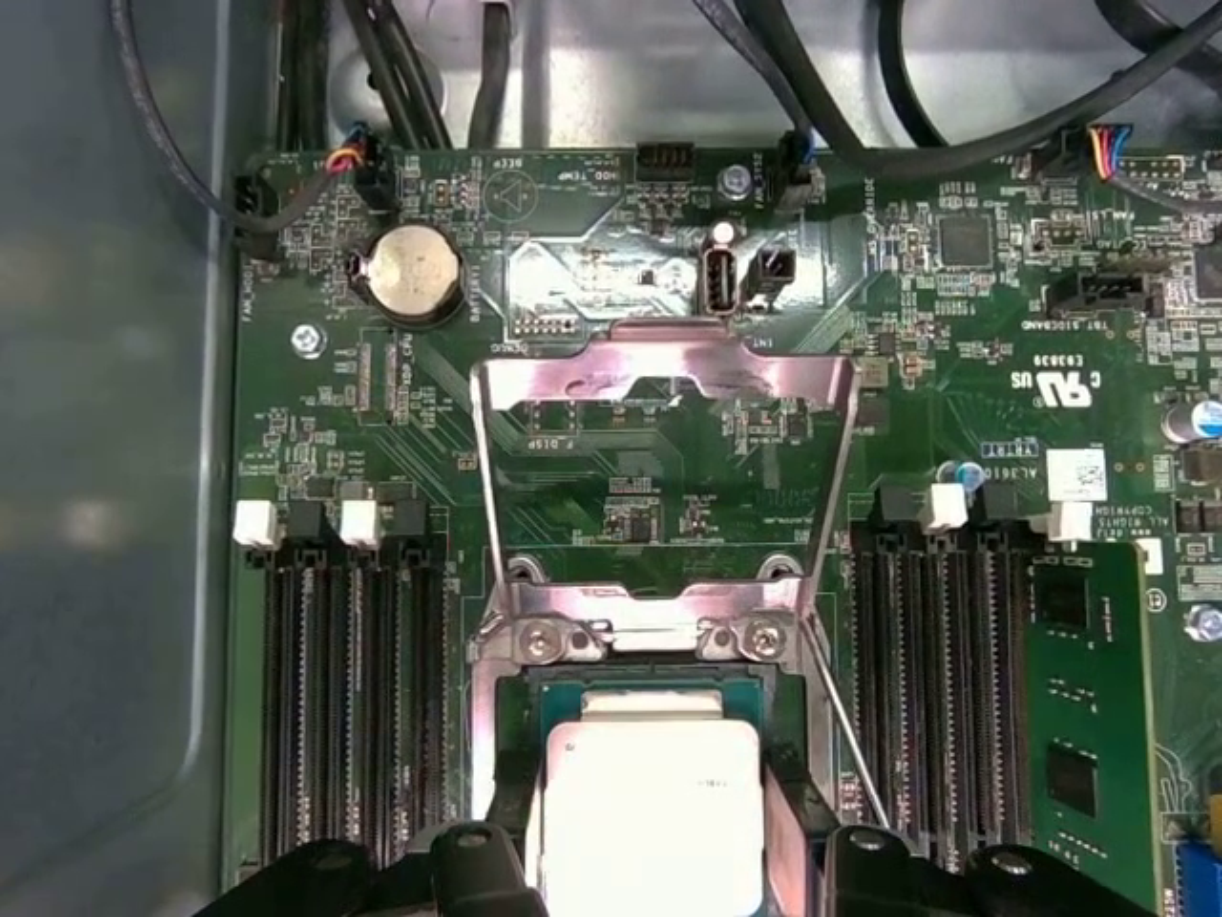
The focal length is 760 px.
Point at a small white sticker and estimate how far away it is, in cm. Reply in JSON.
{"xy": [1075, 469], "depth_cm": 16.6}
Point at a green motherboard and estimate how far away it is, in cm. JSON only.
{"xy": [1033, 692], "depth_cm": 15.3}
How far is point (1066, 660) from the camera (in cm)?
14.5
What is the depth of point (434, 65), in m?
0.190
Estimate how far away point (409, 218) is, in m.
0.169
